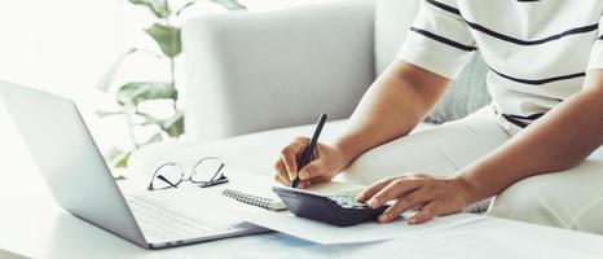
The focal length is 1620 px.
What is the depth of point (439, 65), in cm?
245.8
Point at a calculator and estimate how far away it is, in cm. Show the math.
Location: (328, 207)
Opposite edges: (272, 189), (375, 216)
Span in the image = √((375 - 272)² + (216 - 189)²) = 106 px
Actual span ≈ 12.2 cm
Depth = focal length × actual span / span in the image = 1620 × 12.2 / 106 = 186.5 cm
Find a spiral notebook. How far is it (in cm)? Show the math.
Location: (276, 202)
Opposite edges: (224, 196), (362, 188)
Span in the image = √((362 - 224)² + (196 - 188)²) = 138 px
Actual span ≈ 17.4 cm
Depth = focal length × actual span / span in the image = 1620 × 17.4 / 138 = 204.3 cm
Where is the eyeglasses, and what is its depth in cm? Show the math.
Location: (196, 176)
Opposite edges: (150, 180), (223, 167)
Span in the image = √((223 - 150)² + (180 - 167)²) = 74 px
Actual span ≈ 10.0 cm
Depth = focal length × actual span / span in the image = 1620 × 10.0 / 74 = 218.9 cm
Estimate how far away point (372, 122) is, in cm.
240.0
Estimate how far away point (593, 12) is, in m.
2.190
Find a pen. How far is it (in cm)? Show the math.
Location: (309, 149)
Opposite edges: (293, 187), (325, 114)
Span in the image = √((325 - 293)² + (187 - 114)²) = 80 px
Actual span ≈ 10.6 cm
Depth = focal length × actual span / span in the image = 1620 × 10.6 / 80 = 214.7 cm
